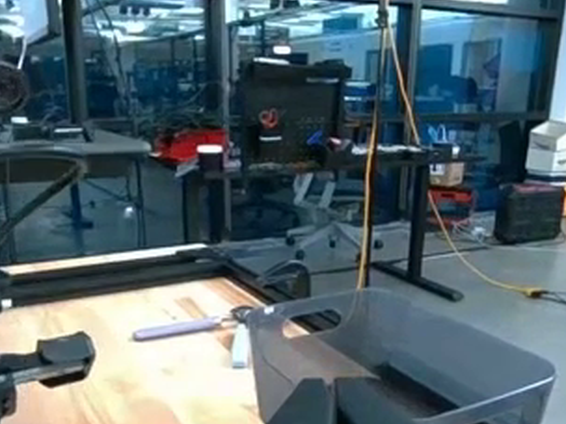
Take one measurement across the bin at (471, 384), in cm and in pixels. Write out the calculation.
True size: about 21.0 cm
Edges: (252, 336), (542, 413)
Apparent size = sqrt((542 - 252)^2 + (413 - 336)^2) = 300 px
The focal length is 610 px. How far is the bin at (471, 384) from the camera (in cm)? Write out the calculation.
Depth = focal length * true size / apparent size = 610 * 21.0 / 300 = 42.7 cm
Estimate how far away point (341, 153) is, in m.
2.579
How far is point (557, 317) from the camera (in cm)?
306.0
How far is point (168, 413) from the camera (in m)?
0.487
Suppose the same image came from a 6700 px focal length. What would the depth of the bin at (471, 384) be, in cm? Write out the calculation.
Depth = focal length * true size / apparent size = 6700 * 21.0 / 300 = 469.0 cm
